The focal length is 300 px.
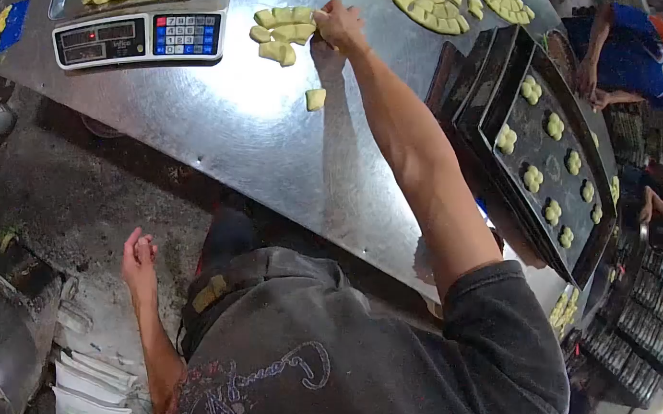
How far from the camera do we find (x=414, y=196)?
31.1 cm

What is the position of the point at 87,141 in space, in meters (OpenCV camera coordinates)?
(-1.222, -0.396, 1.104)

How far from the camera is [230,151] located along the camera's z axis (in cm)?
52.4

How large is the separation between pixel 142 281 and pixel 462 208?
49.0 centimetres

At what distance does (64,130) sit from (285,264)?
152.9 centimetres

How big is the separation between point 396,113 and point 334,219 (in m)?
0.319

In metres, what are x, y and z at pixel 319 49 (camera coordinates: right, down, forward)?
(-0.013, -0.313, 0.524)

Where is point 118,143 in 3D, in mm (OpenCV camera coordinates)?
(-1036, -356, 1165)

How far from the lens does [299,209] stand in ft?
1.950

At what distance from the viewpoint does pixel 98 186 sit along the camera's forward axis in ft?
3.792

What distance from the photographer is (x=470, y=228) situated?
254 mm

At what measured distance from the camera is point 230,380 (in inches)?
8.39

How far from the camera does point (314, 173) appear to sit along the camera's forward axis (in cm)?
58.6

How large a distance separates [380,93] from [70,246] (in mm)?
1671

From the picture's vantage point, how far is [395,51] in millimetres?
576

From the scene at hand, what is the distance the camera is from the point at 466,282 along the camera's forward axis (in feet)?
0.737

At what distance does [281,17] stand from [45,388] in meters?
1.850
